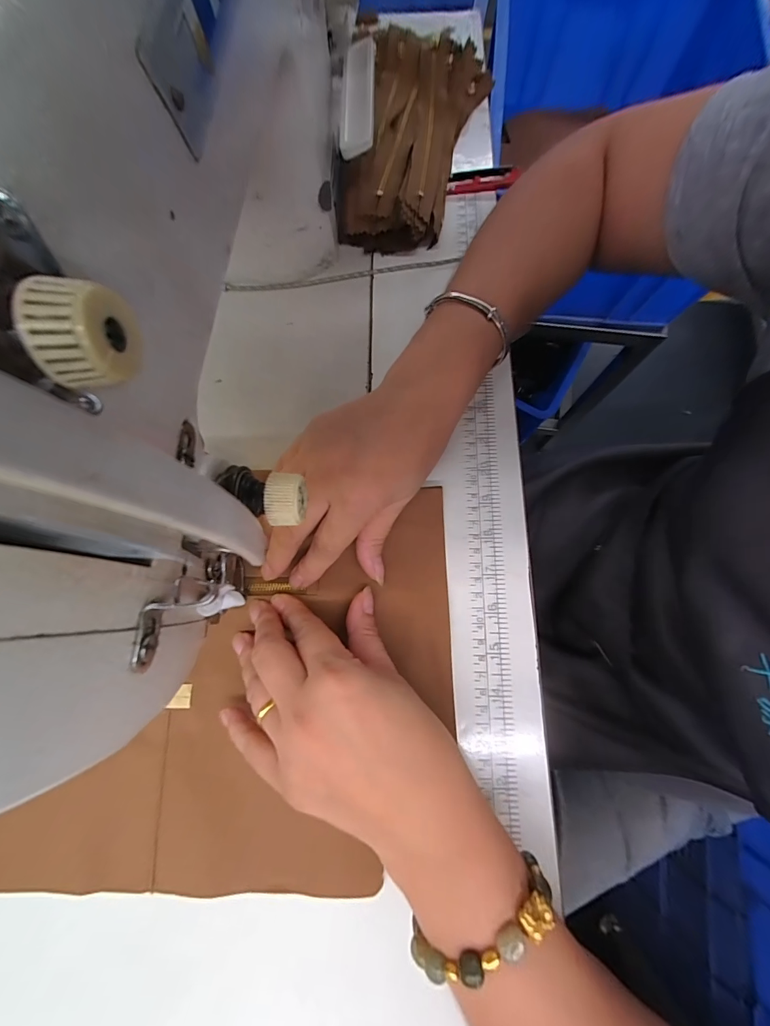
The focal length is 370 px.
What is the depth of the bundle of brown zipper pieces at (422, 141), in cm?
33.6
